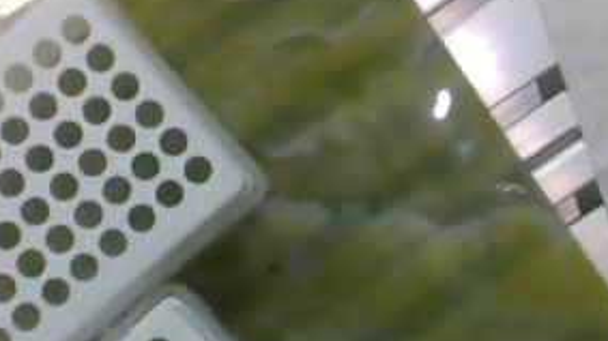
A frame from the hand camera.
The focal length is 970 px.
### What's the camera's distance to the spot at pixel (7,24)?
27.7 cm

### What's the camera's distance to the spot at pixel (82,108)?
27.0 cm

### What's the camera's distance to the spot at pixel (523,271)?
32.9 cm

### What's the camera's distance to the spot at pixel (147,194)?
26.8 cm

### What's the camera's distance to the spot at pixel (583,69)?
33.9 cm

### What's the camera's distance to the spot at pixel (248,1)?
33.2 cm

